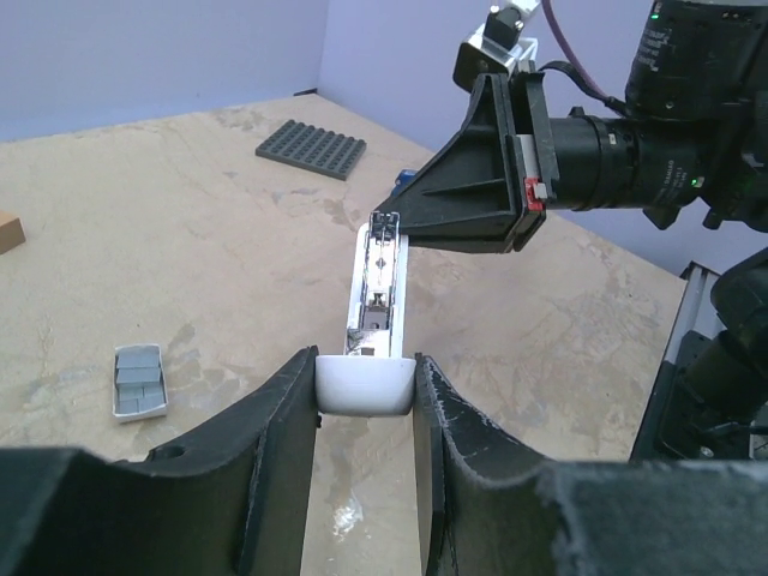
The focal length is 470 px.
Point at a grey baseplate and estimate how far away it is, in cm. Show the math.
Location: (305, 147)
Edge pixels: (271, 136), (357, 161)
Size in the image = √((357 − 271)² + (161 − 136)²) = 90 px
True size ≈ 12.6 cm
Distance = focal length × true size / size in the image = 470 × 12.6 / 90 = 65.8 cm
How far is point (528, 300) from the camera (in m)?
0.512
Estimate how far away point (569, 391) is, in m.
0.419
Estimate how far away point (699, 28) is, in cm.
23.7
